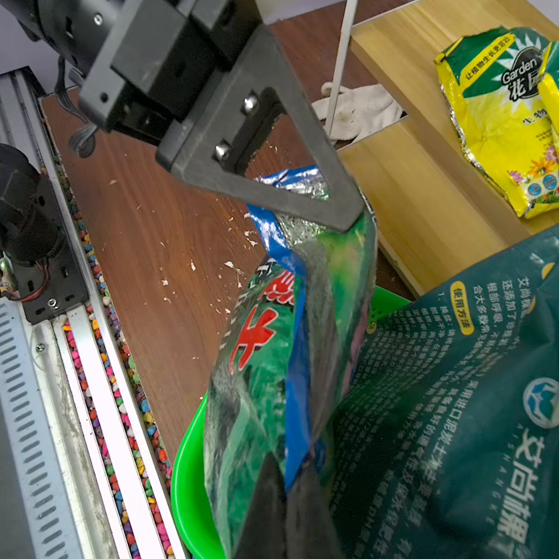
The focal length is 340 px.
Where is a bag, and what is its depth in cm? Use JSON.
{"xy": [489, 67], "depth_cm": 25.2}
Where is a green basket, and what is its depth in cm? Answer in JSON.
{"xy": [191, 502], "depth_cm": 27.7}
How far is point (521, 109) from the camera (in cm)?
26.3
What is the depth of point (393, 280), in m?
0.463
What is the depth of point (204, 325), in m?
0.428
